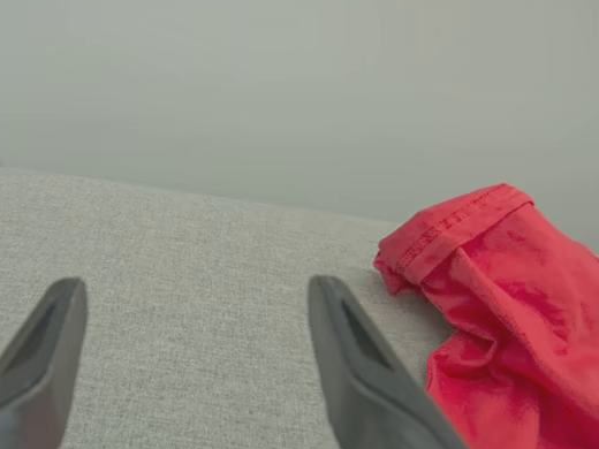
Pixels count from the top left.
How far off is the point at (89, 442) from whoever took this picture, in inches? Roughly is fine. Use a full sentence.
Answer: The point at (89, 442) has a depth from the camera of 9 inches.
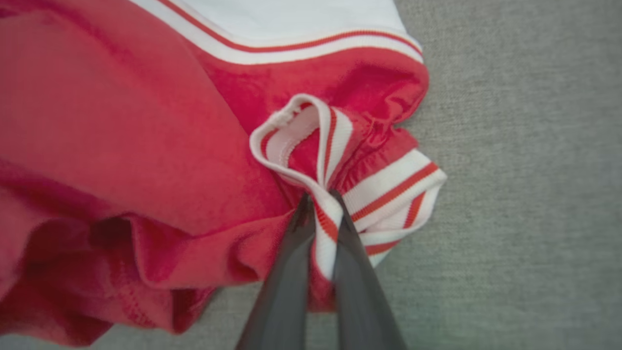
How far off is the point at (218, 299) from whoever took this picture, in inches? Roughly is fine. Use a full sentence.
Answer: The point at (218, 299) has a depth from the camera of 4 inches.
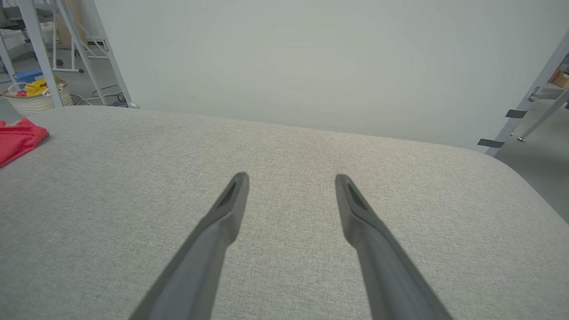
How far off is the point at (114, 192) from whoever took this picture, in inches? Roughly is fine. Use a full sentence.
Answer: The point at (114, 192) has a depth from the camera of 11 inches.
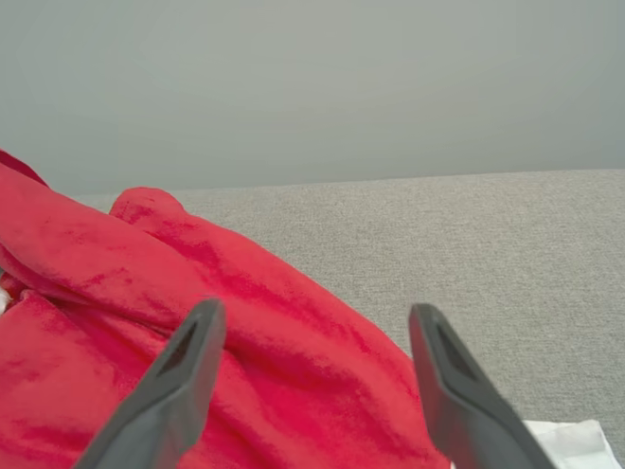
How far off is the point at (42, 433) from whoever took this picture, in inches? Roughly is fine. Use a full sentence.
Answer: The point at (42, 433) has a depth from the camera of 7 inches.
